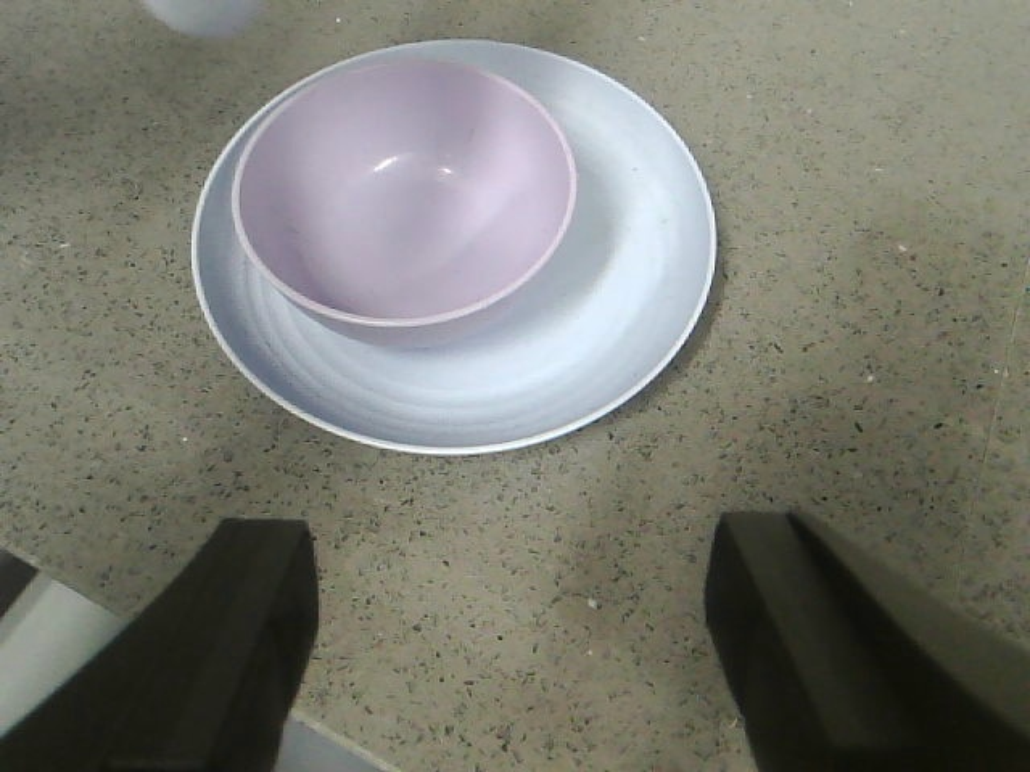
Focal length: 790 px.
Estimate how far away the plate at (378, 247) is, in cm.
33.4
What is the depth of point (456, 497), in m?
0.32
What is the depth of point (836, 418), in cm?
33.4
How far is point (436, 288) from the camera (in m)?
0.35
